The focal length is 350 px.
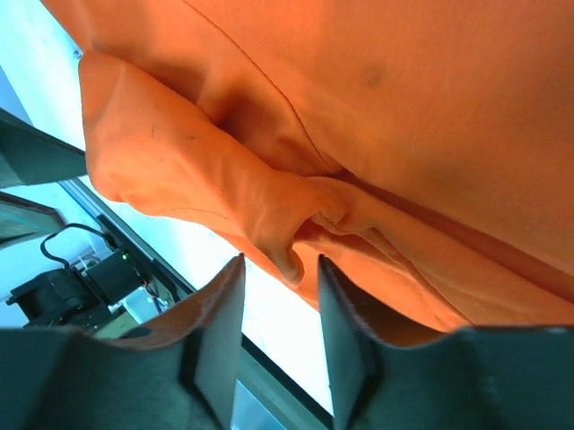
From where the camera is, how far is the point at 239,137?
0.163 metres

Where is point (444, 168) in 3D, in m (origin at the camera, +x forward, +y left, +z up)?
(0.104, -0.047, 0.014)

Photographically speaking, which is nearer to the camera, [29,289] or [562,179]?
[562,179]

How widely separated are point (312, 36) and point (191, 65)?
0.244 ft

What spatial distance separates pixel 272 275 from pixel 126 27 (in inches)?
6.56

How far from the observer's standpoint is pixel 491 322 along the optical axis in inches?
4.61

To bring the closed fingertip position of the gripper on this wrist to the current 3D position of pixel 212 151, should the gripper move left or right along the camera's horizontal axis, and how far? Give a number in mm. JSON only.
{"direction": "left", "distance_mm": 28}

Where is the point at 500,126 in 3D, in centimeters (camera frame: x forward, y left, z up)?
(8.9, -5.5, 2.3)

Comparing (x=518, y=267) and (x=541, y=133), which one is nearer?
(x=541, y=133)

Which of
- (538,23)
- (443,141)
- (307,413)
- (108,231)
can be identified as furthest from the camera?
(108,231)

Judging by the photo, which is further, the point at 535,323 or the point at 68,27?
the point at 68,27

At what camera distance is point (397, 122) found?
10.7cm

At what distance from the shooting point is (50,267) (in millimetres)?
760

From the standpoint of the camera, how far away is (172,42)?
16.3cm

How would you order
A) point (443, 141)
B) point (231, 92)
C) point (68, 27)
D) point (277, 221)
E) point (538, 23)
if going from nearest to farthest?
point (538, 23) → point (443, 141) → point (277, 221) → point (231, 92) → point (68, 27)

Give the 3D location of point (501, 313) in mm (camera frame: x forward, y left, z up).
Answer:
(112, -70, -32)

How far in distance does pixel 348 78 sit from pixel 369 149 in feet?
0.078

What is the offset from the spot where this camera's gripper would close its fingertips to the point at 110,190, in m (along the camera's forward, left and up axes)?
(0.040, 0.093, 0.035)

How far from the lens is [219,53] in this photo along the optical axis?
14.1cm

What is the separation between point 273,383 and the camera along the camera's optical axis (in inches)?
14.97

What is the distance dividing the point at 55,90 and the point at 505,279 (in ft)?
1.432

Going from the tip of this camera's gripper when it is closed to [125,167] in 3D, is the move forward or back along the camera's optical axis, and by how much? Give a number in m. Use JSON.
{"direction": "forward", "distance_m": 0.023}

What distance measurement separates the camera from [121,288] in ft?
1.582

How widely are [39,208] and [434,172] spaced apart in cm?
19.0

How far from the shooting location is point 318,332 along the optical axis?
9.56 inches

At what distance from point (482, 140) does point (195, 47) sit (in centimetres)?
12.1

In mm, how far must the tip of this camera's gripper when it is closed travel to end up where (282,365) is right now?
226
